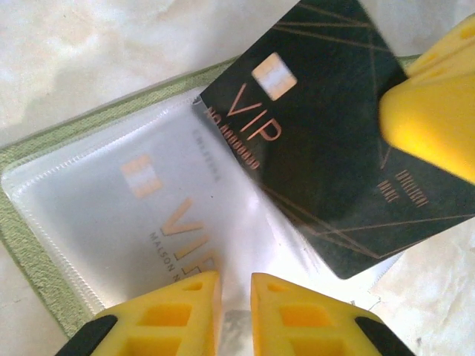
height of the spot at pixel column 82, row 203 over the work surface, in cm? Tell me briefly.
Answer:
Its height is 0.0 cm.
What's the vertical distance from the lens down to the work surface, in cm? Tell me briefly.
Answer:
The camera is at 9.6 cm.
